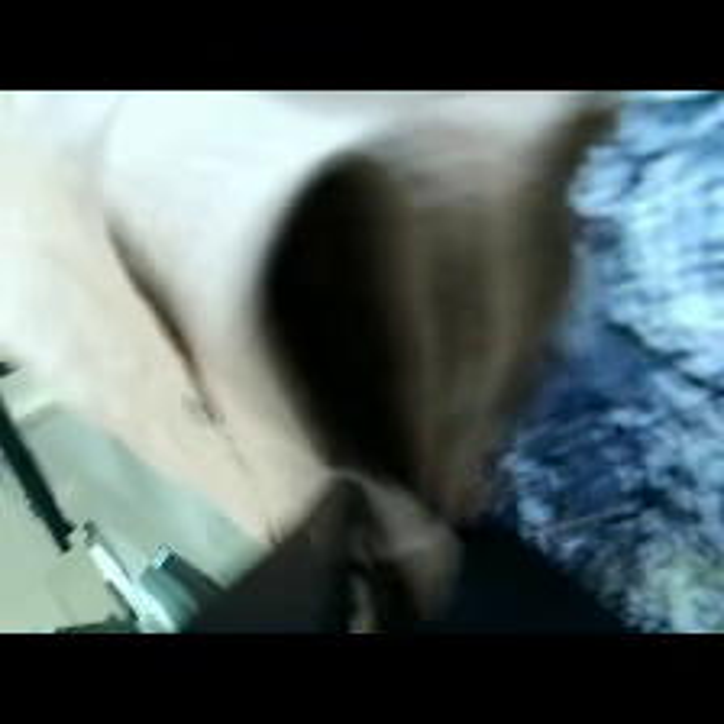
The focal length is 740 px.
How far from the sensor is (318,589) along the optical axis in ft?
0.358

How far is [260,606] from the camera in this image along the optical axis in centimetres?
10.5

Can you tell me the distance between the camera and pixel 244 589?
0.361 ft

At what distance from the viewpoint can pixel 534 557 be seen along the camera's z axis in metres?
0.121

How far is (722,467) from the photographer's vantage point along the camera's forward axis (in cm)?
10.9
